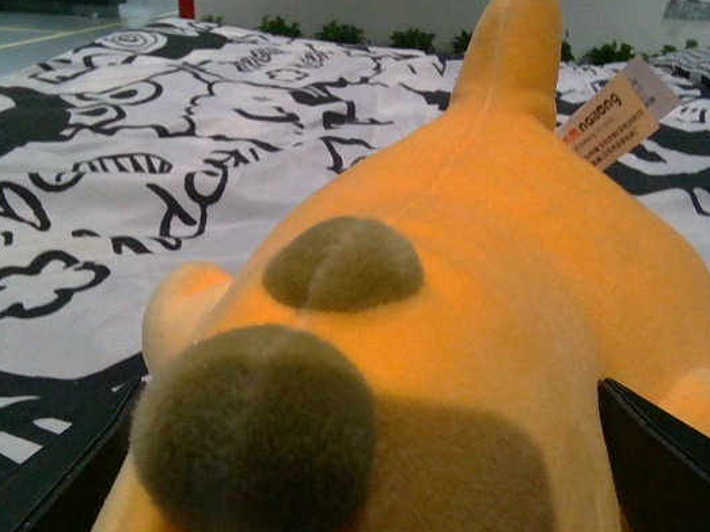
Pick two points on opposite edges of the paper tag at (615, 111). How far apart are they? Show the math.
Physical size ~ 2.2 cm
Edges: (598, 94), (642, 140)
Size in the image = sqrt((642 - 598)**2 + (140 - 94)**2) = 64 px
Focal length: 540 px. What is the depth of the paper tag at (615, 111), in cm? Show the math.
Distance = focal length * physical size / size in the image = 540 * 2.2 / 64 = 18.6 cm
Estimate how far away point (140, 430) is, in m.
0.07
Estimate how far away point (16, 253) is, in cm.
31.6
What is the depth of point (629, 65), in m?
0.18
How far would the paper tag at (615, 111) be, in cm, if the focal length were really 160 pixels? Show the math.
Distance = focal length * physical size / size in the image = 160 * 2.2 / 64 = 5.5 cm
